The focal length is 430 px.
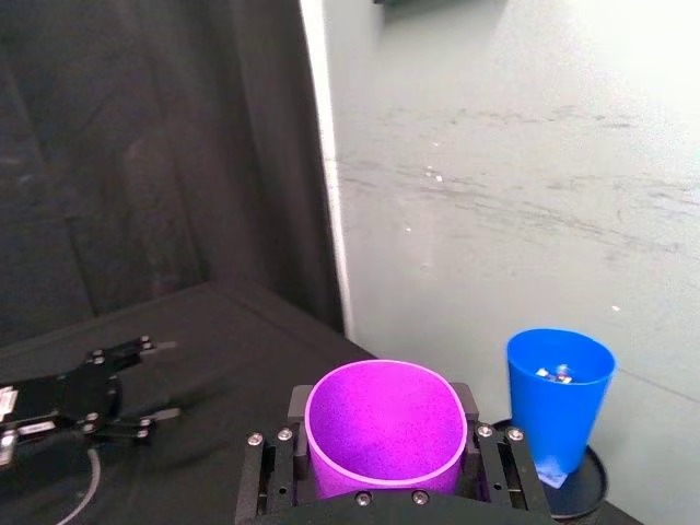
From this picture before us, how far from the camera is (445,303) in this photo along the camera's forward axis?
0.85 metres

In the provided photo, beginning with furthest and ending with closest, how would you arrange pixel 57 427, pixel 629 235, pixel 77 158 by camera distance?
pixel 77 158 → pixel 629 235 → pixel 57 427

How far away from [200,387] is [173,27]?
2.029 ft

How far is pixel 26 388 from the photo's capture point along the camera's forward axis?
367 mm

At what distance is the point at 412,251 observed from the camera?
889 mm

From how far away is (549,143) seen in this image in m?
0.59

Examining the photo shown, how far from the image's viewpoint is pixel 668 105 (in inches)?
18.33

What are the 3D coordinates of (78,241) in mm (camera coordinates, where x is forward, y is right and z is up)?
(729, -462, 38)

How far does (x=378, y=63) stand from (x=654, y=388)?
69.3 centimetres

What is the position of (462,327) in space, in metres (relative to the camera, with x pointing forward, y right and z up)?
(0.835, 0.219, -0.125)

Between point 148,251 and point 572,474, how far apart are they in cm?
76.2

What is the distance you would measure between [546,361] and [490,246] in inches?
17.23

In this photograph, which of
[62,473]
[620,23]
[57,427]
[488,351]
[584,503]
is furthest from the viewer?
[488,351]

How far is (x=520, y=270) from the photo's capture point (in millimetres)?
685

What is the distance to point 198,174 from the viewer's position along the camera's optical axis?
84.1cm

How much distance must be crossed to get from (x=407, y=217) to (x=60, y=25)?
65.7cm

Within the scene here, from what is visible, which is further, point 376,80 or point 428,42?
point 376,80

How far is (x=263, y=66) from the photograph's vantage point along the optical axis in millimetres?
877

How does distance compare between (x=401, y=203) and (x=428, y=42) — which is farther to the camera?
(x=401, y=203)

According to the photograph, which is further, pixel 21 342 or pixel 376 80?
pixel 376 80

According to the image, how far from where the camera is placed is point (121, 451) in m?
0.46

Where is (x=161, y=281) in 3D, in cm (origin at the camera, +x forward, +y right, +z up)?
(83.9, -36.7, -3.6)

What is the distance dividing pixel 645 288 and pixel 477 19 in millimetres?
437
